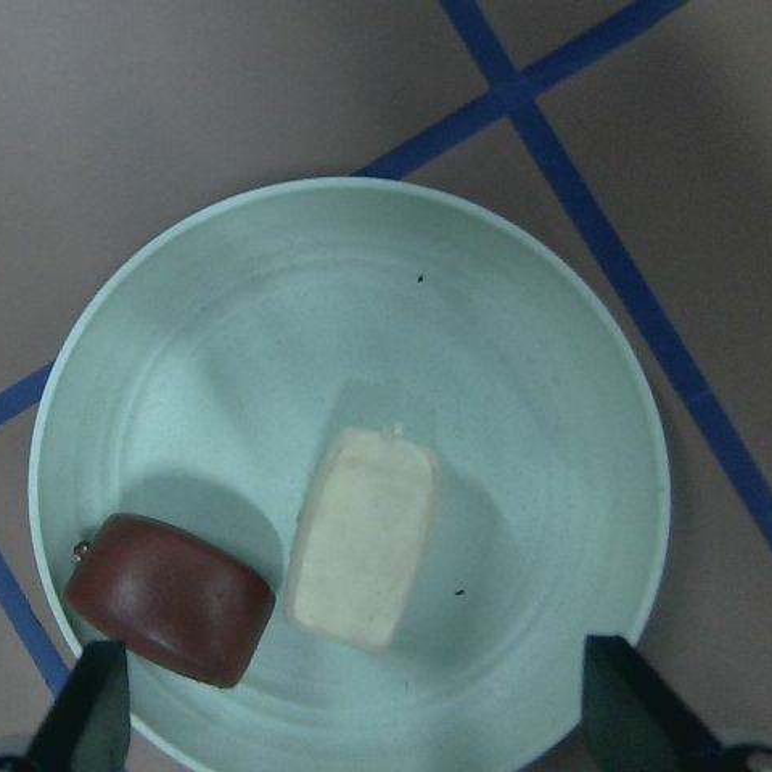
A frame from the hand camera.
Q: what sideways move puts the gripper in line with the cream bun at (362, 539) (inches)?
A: For the cream bun at (362, 539): 0.3 in right.
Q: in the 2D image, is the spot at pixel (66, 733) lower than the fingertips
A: Yes.
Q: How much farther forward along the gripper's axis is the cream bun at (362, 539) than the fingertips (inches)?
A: Around 2.1 in to go.
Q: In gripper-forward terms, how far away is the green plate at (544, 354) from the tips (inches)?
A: 3.3 in from the fingertips.
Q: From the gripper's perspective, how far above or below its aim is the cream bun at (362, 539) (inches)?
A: The cream bun at (362, 539) is 0.4 in up.
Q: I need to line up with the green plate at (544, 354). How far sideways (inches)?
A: Roughly 2.7 in right for the green plate at (544, 354).
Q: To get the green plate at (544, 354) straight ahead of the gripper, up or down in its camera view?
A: Direction: up.
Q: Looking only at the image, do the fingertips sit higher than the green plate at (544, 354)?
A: No.
